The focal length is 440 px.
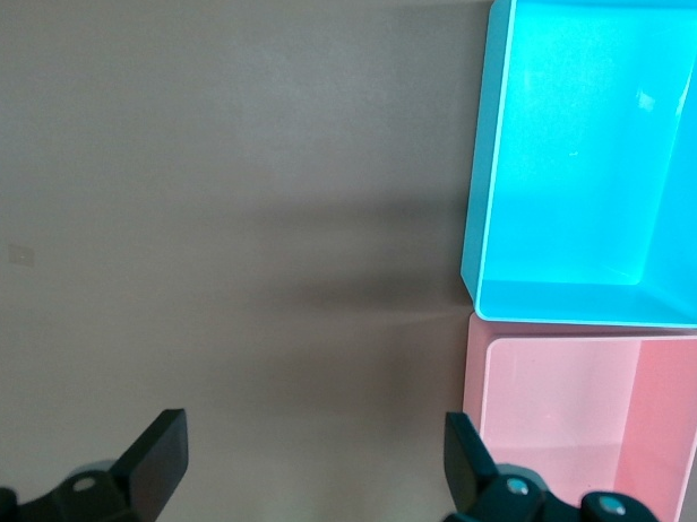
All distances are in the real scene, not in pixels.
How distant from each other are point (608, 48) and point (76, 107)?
573 mm

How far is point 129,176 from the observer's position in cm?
49.3

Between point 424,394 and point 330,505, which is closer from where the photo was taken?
point 424,394

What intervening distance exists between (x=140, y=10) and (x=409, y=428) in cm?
58.0

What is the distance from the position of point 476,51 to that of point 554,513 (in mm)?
464

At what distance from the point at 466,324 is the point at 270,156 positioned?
30.8cm

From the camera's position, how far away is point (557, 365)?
0.553 metres

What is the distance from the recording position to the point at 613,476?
597 millimetres

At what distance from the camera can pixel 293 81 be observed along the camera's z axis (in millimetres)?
468

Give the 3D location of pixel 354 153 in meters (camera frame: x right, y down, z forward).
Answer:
(0.007, -0.120, 0.487)

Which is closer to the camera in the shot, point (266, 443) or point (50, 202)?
point (50, 202)

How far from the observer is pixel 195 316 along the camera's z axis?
0.537 meters

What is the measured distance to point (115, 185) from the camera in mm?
496

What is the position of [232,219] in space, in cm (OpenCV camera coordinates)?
(-13.4, -4.8, 50.6)

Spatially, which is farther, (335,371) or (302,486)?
(302,486)

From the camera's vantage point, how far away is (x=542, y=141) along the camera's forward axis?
1.586 ft

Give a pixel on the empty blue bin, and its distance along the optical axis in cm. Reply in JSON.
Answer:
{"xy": [584, 149], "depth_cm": 48.5}

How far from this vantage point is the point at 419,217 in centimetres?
50.5
